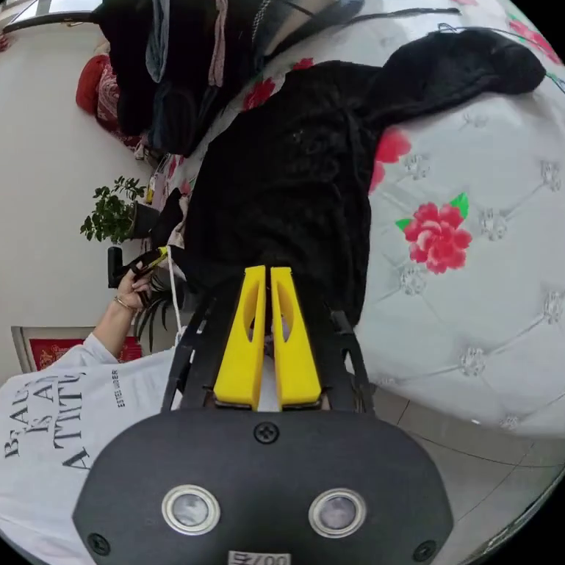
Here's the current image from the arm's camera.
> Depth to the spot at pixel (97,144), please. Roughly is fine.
Somewhere near 0.91 meters.
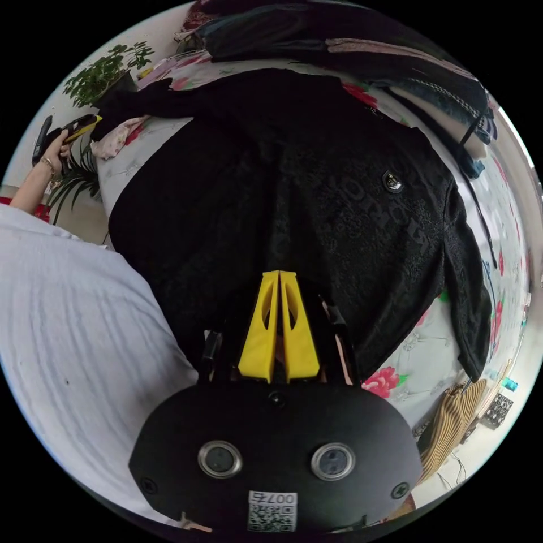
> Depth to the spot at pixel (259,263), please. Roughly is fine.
Somewhere near 0.19 meters.
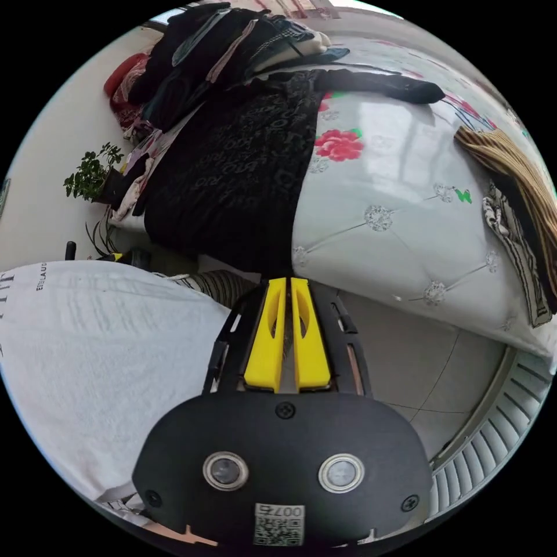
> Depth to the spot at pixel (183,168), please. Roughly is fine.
Somewhere near 0.34 meters.
